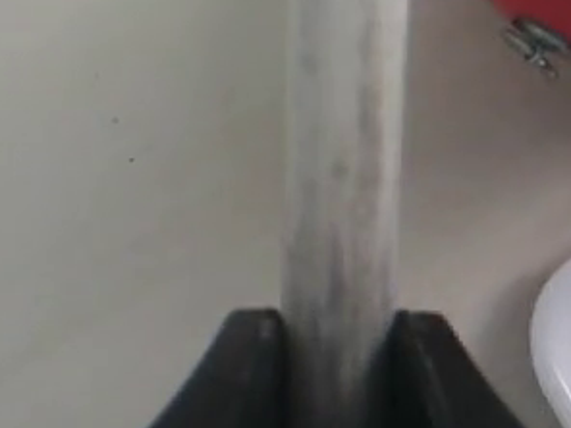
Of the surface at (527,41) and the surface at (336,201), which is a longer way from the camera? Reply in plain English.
From the camera's viewpoint, the farther of the surface at (527,41) and the surface at (336,201) is the surface at (527,41).
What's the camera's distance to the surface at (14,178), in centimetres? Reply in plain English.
Along the camera's viewing axis, the surface at (14,178) is 37.0 cm out.
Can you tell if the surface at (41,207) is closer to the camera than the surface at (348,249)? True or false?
False.
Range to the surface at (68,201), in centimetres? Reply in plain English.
The camera sees the surface at (68,201) at a depth of 36.1 cm.
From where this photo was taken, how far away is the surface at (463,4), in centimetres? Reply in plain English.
The picture puts the surface at (463,4) at a depth of 32.4 cm.
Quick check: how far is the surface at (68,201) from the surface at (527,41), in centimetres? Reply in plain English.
In the real scene, the surface at (68,201) and the surface at (527,41) are separated by 18.5 cm, point to point.
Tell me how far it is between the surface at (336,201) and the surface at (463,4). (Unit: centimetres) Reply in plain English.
The direct distance between the surface at (336,201) and the surface at (463,4) works out to 23.0 cm.
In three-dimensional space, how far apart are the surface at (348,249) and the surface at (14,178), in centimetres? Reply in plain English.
The vector from the surface at (348,249) to the surface at (14,178) has a length of 27.9 cm.
